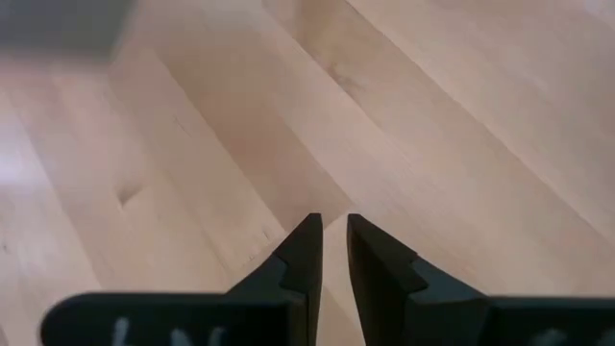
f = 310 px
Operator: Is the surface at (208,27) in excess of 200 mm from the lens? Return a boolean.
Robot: true
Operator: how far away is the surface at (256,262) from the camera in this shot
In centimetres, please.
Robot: It's 21 cm away.
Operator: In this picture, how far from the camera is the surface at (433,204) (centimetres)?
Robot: The camera is 19 cm from the surface at (433,204).
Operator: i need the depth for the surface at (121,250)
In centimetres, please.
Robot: The camera is 24 cm from the surface at (121,250).
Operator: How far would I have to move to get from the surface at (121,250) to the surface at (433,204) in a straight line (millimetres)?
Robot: That's roughly 231 mm.
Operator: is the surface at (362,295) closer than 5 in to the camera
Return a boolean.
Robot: true
